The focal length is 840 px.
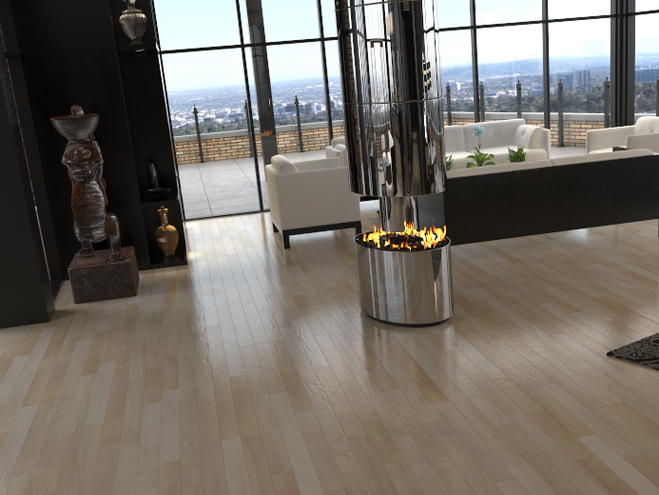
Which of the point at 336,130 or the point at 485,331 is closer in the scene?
the point at 485,331

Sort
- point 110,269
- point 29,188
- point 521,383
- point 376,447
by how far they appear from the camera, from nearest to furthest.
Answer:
point 376,447 → point 521,383 → point 29,188 → point 110,269

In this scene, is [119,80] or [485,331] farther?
[119,80]

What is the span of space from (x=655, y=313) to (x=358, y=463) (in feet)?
8.76

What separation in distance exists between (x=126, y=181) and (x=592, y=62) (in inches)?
261

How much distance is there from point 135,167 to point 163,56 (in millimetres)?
2755

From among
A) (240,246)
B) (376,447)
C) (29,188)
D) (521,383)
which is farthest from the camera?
(240,246)

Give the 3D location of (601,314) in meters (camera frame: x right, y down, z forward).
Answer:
(1.82, 0.45, 5.52)

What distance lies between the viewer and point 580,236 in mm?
7831

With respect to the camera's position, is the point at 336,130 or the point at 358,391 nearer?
the point at 358,391

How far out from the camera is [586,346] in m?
4.97

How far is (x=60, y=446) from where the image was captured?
14.0ft

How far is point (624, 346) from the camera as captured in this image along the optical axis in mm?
4853

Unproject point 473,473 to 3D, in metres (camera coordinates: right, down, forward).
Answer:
(0.62, 0.98, 3.57)

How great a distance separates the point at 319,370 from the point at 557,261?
2892 millimetres

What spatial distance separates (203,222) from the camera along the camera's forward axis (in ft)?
34.4

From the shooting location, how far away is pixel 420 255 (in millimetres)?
5487

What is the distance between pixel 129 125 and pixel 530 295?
4182 millimetres

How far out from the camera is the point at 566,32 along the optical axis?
36.6 feet

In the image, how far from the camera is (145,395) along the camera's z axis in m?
4.88

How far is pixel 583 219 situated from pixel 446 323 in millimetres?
2329

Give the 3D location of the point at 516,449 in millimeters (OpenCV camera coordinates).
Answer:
(856, 922, 3748)

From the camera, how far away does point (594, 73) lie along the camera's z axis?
37.2ft
